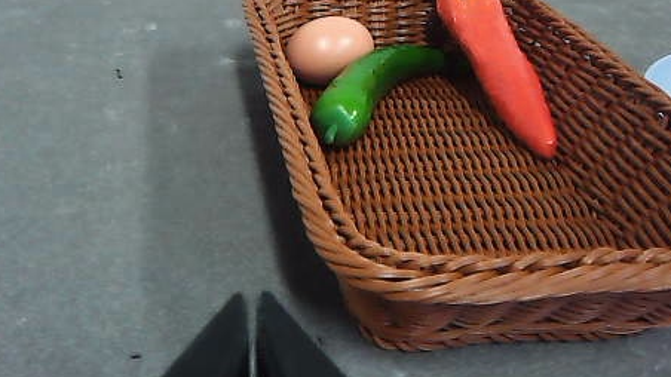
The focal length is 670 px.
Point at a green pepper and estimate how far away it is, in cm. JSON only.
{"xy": [368, 86], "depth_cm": 38.3}
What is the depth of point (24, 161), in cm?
37.9
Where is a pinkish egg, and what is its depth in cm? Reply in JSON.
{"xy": [328, 46], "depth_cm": 41.9}
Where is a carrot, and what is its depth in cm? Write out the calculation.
Location: (498, 55)
Opposite edges: (478, 77), (525, 55)
Apparent size = √((525 − 478)² + (77 − 55)²) = 52 px
Physical size ≈ 2.9 cm
Distance = focal length × physical size ÷ apparent size = 670 × 2.9 ÷ 52 = 37.4 cm
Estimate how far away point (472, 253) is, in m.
0.311
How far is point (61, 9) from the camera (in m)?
0.569
